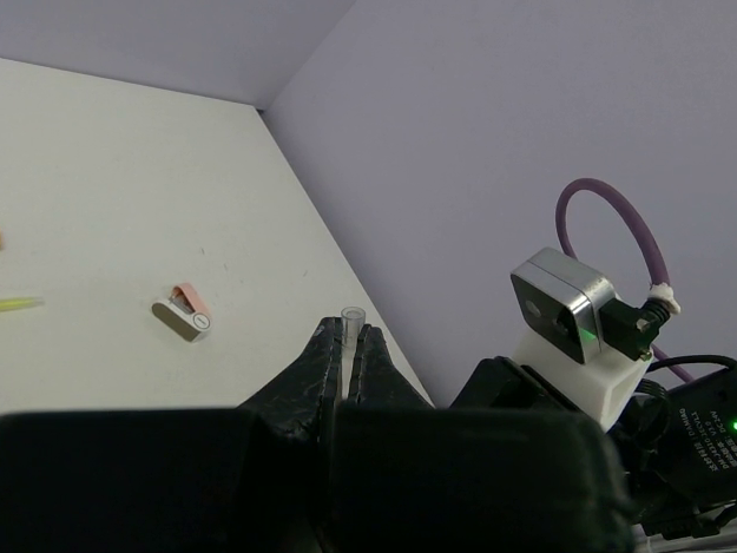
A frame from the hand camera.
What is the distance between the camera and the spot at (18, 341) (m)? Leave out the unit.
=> 0.410
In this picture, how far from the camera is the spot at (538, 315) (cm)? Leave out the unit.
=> 21.3
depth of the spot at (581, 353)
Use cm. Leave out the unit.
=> 20.4
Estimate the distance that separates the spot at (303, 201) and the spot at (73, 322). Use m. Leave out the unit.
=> 0.475
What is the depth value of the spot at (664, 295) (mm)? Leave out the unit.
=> 191
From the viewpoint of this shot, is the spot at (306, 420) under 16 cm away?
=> yes
